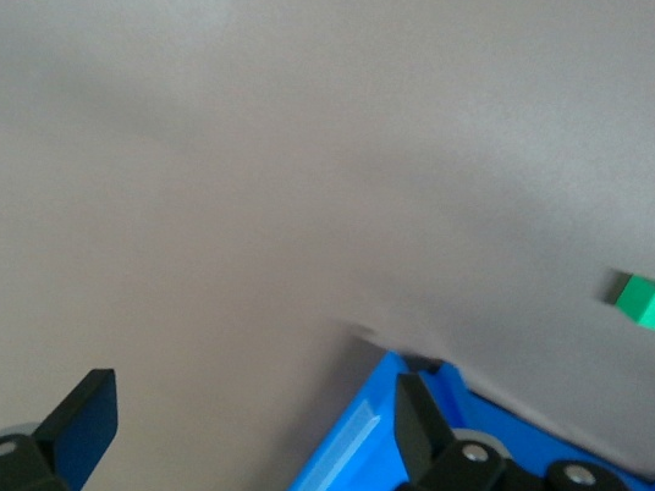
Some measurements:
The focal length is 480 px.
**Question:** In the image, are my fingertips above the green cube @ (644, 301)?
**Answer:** No.

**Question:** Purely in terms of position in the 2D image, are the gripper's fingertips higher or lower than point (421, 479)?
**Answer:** Higher.

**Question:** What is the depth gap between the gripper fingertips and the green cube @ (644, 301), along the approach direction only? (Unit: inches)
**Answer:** 9.5 in.

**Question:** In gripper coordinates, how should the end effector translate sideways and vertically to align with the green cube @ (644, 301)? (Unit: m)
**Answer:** 0.320 m right; 0.026 m down.

